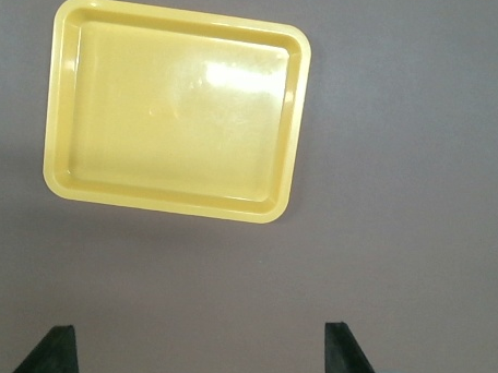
| object width the yellow tray at (176, 105) | 33 cm |
